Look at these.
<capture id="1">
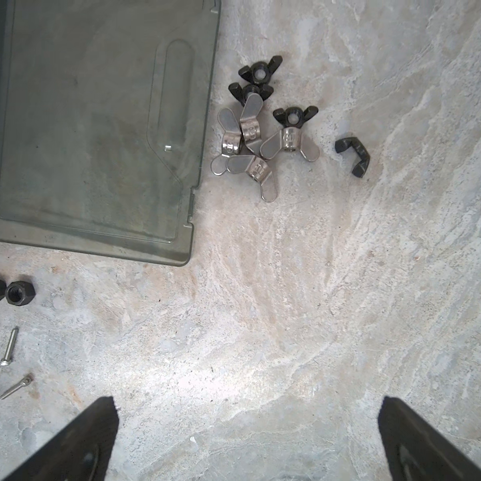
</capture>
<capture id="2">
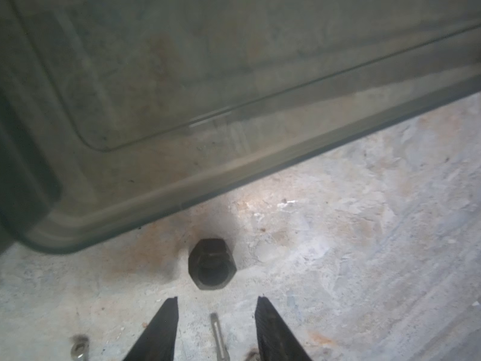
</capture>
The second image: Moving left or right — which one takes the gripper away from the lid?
right
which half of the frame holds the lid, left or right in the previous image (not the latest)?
left
